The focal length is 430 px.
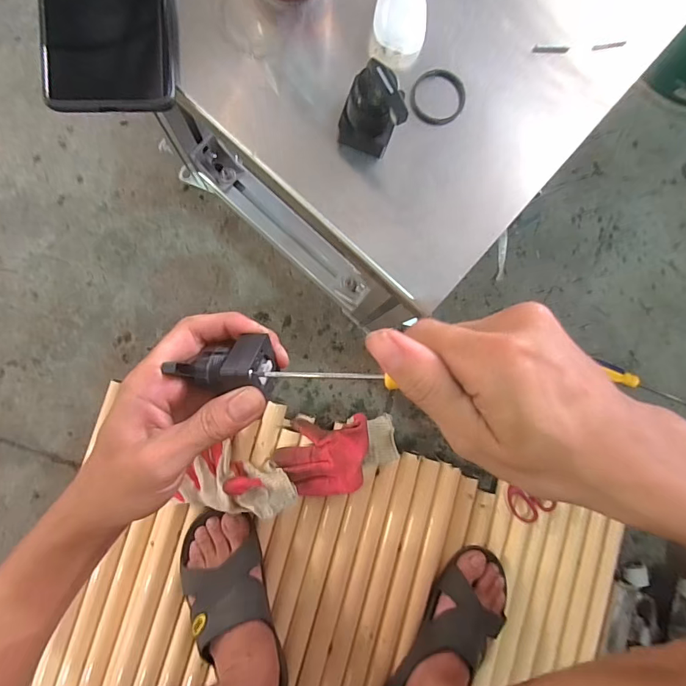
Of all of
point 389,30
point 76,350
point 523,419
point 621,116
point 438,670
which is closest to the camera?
point 523,419

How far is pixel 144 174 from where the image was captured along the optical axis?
0.619 meters

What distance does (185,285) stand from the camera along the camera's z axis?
0.612 m

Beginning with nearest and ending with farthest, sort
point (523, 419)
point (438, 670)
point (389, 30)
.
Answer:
1. point (523, 419)
2. point (389, 30)
3. point (438, 670)

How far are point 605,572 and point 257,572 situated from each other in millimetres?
487

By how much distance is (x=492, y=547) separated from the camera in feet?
1.971

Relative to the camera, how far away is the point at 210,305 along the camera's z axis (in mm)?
612

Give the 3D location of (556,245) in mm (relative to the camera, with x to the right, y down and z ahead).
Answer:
(328, -149, 656)

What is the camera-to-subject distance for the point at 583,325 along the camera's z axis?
65.2 centimetres

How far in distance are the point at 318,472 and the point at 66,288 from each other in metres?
0.435

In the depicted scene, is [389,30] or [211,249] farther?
[211,249]

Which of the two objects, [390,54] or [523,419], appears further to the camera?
[390,54]

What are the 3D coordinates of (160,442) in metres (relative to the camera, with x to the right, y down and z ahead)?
(-0.095, 0.051, 0.221)

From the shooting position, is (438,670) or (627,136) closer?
(438,670)

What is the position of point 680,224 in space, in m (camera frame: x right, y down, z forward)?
(0.530, -0.187, 0.672)

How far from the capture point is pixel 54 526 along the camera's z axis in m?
0.236

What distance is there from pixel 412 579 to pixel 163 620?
325 mm

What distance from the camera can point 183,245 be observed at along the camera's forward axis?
0.615 meters

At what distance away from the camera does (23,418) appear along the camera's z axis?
1.923 feet

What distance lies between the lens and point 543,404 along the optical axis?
0.163 m

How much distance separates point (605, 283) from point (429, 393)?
24.06 inches

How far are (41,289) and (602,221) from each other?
2.743 feet

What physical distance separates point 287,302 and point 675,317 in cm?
59.8
